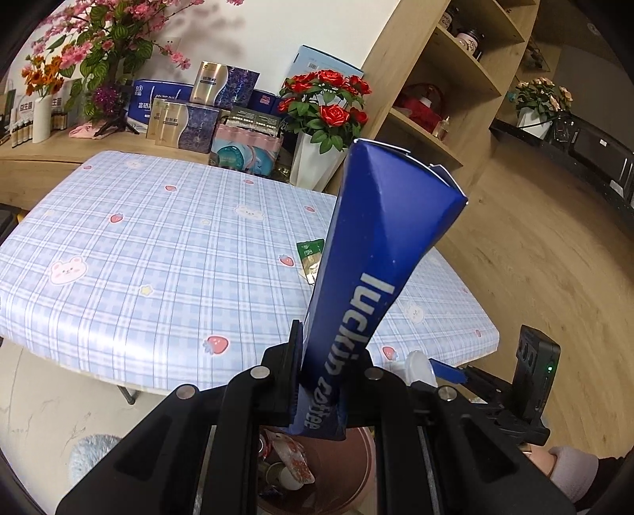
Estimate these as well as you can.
- I'm checking: the spot at (284,395) further than 100 mm from the camera? Answer yes or no.
- no
- Along the camera's depth axis, how much farther is the spot at (258,277) than the spot at (163,292) (mm)? Roughly is fine.
- by 97 mm
- Give me the depth of the spot at (338,399). Answer in mm. Roughly is fine.
- I'd estimate 80 mm.
